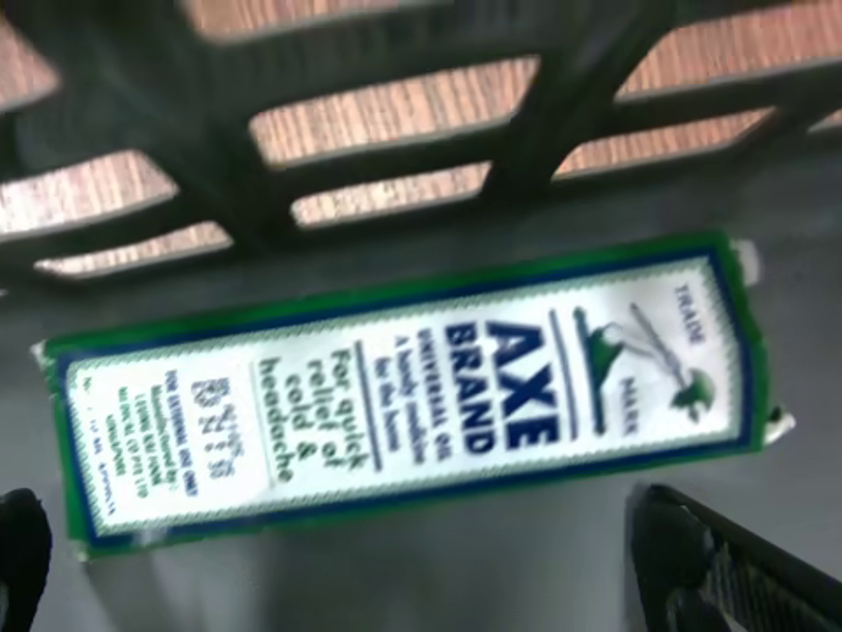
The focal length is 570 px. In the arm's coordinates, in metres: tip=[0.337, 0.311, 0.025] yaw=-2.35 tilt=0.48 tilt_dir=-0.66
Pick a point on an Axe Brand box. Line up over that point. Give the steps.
Axe Brand box: pixel (414, 395)
Going straight down, the gripper lands at: (342, 506)
Gap right in the image ≈ 0.011 m
Gap up in the image ≈ 0.023 m
Image right, in the arm's axes = (cos(yaw), sin(yaw)) = (cos(-2.35), sin(-2.35)) = (-0.703, -0.711)
Image up, in the arm's axes = (-sin(yaw), cos(yaw)) = (0.711, -0.703)
Move = gap right × image right + gap up × image up = 0.011 × (-0.703, -0.711) + 0.023 × (0.711, -0.703) = (0.009, -0.024) m
Target = tip + move = (0.337, 0.311) + (0.009, -0.024) = (0.346, 0.287) m
Distance to move = √(0.009² + (-0.024)²) = 0.026 m
Lined up already (within 0.02 m)? 0.026 ≥ 0.02, so no
